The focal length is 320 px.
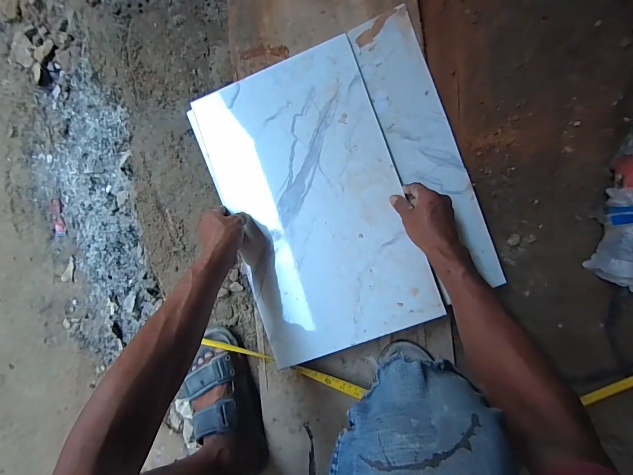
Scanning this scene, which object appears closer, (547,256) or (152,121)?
(547,256)

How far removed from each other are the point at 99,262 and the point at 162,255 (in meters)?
0.21

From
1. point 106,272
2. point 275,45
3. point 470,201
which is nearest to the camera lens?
point 470,201

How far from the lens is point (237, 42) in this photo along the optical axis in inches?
23.65

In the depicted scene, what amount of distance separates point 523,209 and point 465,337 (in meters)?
0.29

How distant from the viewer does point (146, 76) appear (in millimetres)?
642

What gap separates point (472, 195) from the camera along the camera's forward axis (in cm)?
52.0

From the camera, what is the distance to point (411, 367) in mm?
232

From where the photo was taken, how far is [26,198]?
79.3 cm

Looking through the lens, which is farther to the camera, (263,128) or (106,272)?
(106,272)

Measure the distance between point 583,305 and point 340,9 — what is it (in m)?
0.66

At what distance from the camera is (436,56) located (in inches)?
21.76

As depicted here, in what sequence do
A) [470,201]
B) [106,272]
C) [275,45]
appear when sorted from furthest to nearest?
[106,272], [275,45], [470,201]

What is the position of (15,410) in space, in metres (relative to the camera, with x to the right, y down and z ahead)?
(-0.759, 0.435, 0.805)

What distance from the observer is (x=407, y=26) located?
0.54 metres

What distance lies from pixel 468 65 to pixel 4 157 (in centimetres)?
106.5

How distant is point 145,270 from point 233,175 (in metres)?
0.30

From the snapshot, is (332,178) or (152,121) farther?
(152,121)

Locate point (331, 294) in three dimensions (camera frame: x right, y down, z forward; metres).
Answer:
(0.025, 0.093, 0.524)

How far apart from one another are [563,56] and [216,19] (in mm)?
628

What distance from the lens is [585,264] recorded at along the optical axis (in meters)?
0.53

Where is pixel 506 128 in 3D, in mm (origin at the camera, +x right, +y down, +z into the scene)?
(322, -184, 541)

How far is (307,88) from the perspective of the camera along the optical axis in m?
0.55
